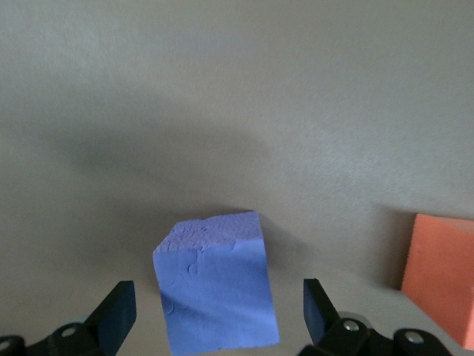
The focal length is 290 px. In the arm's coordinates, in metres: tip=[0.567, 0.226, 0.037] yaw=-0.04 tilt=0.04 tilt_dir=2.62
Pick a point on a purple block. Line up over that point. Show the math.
Purple block: pixel (216, 282)
Where the gripper would land: (219, 283)
Offset right in the image ≈ 0.001 m
Offset up in the image ≈ 0.009 m
Image right, in the arm's axes = (cos(yaw), sin(yaw)) = (cos(-0.04), sin(-0.04)) = (0.999, -0.040)
Image up, in the arm's axes = (-sin(yaw), cos(yaw)) = (0.040, 0.999)
Move = offset right × image right + offset up × image up = 0.001 × (0.999, -0.040) + 0.009 × (0.040, 0.999) = (0.001, 0.009) m
Target = tip + move = (0.567, 0.226) + (0.001, 0.009) = (0.568, 0.235) m
Distance to move = √(0.001² + 0.009²) = 0.009 m
Lined up to begin with (within 0.02 m)? 0.009 < 0.02, so yes
